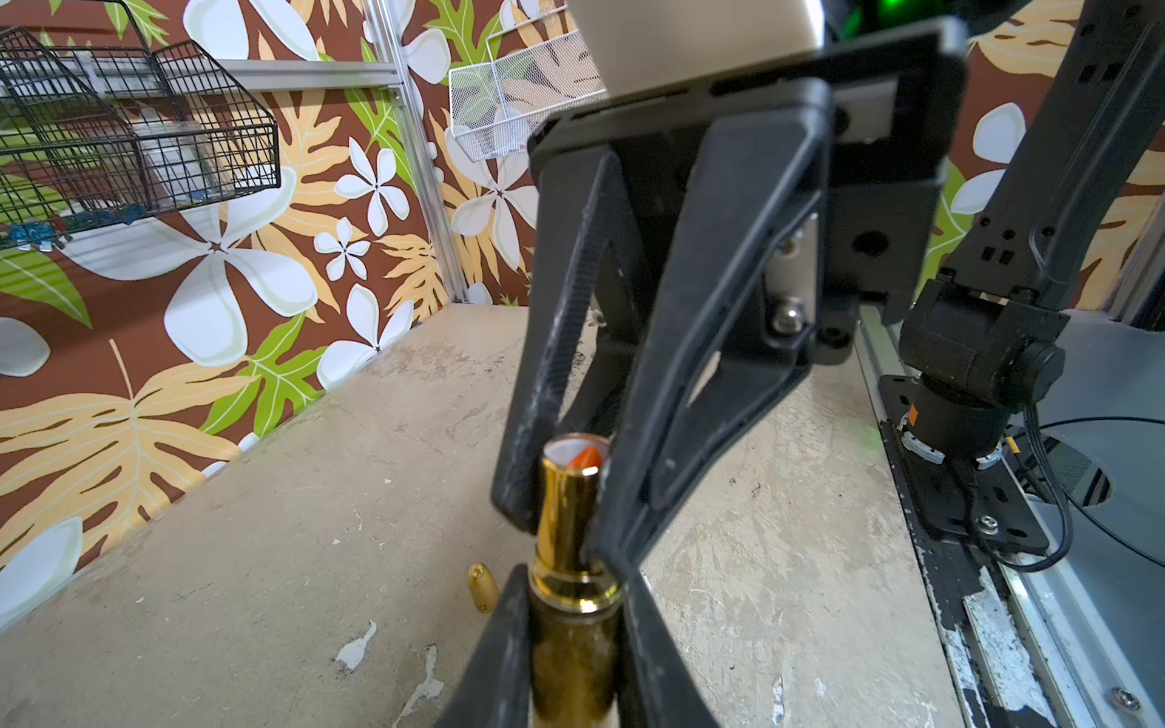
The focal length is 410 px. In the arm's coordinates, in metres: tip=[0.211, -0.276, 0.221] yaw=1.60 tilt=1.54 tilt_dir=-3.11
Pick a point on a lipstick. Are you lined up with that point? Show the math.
Lipstick: at (570, 504)
Spot straight below the gripper: (579, 588)
Error right in the image ≈ 0.003 m
Error up in the image ≈ -0.008 m, after correcting for the viewing angle (in raw pixels, the point is above the landing spot)
Image right, in the arm's axes = (cos(yaw), sin(yaw)) = (cos(1.60), sin(1.60)) = (-0.029, 1.000)
Image up, in the arm's axes = (-sin(yaw), cos(yaw)) = (-1.000, -0.029)
Move = error right × image right + error up × image up = 0.003 × (-0.029, 1.000) + (-0.008) × (-1.000, -0.029) = (0.008, 0.003) m
Target = tip + move = (0.211, -0.276) + (0.008, 0.003) = (0.219, -0.273) m
Distance to move = √(0.008² + 0.003²) = 0.009 m
Lined up (within 0.02 m)? 0.009 < 0.02, so yes
